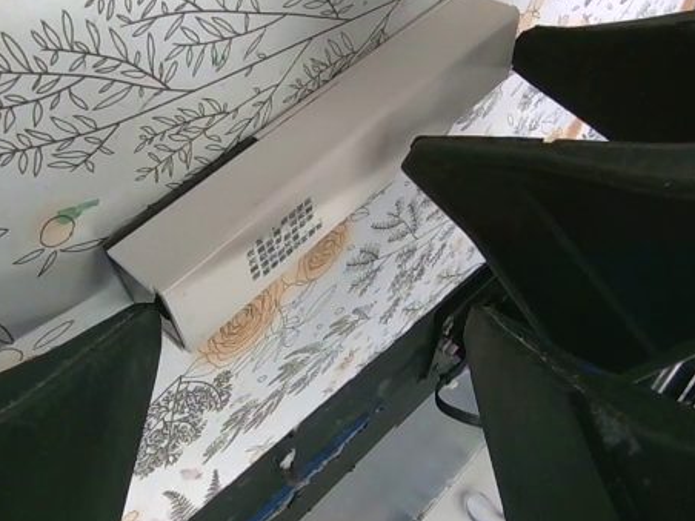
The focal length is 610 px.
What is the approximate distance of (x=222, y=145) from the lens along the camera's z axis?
0.161 meters

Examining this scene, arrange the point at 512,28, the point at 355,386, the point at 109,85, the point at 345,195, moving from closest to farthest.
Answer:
the point at 109,85
the point at 345,195
the point at 512,28
the point at 355,386

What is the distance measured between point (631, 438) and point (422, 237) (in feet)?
0.763

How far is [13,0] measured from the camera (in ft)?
0.332

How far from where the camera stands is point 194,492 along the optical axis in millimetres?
256

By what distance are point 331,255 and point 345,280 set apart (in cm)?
2.5

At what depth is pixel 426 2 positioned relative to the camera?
20.0 cm

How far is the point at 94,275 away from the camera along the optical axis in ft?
0.489

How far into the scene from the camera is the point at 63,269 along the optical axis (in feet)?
0.462

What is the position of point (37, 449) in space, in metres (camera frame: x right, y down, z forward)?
(-0.045, 0.027, 0.085)

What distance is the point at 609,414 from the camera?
8.3 centimetres

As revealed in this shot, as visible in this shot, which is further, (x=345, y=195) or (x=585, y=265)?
(x=345, y=195)

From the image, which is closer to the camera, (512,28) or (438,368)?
(512,28)

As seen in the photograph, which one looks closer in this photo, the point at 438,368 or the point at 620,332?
the point at 620,332

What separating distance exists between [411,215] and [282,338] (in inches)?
3.30

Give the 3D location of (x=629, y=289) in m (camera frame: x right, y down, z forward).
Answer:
(0.067, 0.007, 0.145)

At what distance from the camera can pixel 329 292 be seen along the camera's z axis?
257 millimetres

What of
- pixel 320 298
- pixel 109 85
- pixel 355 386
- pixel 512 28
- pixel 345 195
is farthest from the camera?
pixel 355 386

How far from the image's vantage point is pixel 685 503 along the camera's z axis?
6.3cm

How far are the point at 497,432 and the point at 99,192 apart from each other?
0.103 meters

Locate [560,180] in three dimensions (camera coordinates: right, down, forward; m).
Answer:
(0.049, -0.019, 0.141)

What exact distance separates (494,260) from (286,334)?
10.6cm

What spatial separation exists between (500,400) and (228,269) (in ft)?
0.231
